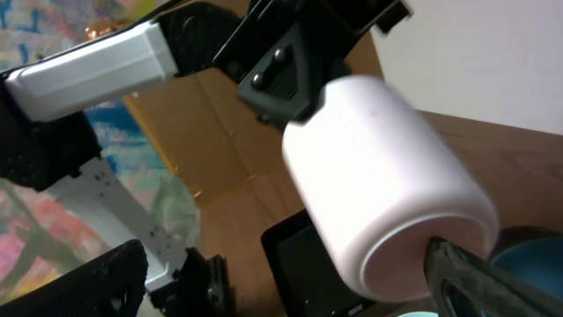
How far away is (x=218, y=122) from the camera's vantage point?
3.001 feet

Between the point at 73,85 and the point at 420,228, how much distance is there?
0.328m

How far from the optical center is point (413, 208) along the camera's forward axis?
0.253ft

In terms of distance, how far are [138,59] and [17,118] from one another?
0.146 meters

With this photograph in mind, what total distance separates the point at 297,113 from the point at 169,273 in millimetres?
369

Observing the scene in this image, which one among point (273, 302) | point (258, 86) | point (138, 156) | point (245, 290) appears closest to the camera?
point (258, 86)

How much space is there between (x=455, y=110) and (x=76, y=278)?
917 millimetres

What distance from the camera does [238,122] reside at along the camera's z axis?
0.926 meters

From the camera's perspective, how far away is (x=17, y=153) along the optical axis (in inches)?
11.60

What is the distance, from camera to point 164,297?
0.400m

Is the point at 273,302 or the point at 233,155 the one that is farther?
the point at 233,155

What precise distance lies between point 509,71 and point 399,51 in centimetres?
35.1

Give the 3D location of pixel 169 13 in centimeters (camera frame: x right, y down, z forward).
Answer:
(-9.7, -12.6, 24.6)

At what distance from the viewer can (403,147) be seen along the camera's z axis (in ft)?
0.301

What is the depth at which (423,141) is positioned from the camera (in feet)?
0.313

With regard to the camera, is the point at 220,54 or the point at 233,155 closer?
the point at 220,54

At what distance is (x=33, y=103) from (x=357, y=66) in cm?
92.8

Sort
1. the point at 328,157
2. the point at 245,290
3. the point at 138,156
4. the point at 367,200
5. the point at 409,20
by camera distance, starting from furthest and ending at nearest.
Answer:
the point at 138,156 → the point at 409,20 → the point at 245,290 → the point at 328,157 → the point at 367,200

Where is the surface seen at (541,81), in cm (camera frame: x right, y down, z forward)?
(50.5, -14.9, 55.5)

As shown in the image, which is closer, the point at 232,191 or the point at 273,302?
the point at 273,302

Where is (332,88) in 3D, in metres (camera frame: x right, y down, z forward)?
(0.023, -0.032, 0.130)

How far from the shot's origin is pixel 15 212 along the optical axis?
0.878m

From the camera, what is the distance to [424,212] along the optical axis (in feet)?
0.254
